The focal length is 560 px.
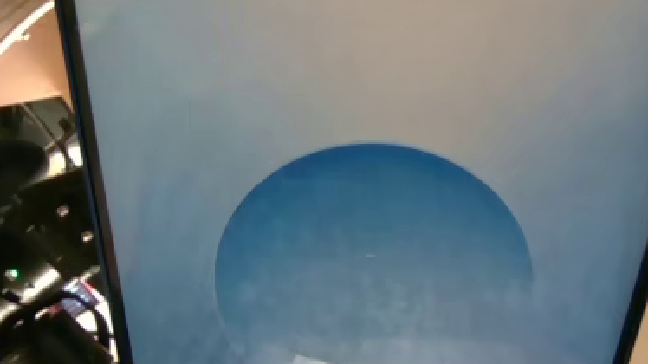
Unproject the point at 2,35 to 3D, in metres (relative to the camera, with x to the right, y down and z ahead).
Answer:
(-0.291, -0.133, 0.538)

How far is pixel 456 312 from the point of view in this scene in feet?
0.260

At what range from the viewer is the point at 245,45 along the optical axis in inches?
2.73

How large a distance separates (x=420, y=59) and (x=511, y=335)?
42mm

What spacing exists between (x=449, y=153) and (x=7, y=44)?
57.6 centimetres

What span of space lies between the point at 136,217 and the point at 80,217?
0.316 meters

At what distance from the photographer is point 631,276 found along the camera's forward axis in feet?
0.243

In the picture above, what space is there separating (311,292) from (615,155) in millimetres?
45

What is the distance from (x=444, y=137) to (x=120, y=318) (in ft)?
0.177

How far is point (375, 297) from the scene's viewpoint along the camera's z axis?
80 mm

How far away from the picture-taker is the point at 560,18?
0.064 metres

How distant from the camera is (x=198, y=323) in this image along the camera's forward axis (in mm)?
84

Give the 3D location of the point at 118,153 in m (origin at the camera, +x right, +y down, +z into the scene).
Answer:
(-0.027, -0.004, 0.076)

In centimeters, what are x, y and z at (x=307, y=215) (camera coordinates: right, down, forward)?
(-0.2, 0.5, 7.6)

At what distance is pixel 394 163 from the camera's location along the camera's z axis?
0.073 metres

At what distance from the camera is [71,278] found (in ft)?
1.237

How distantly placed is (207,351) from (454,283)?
0.038 meters

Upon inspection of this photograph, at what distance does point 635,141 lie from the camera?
6.8 cm
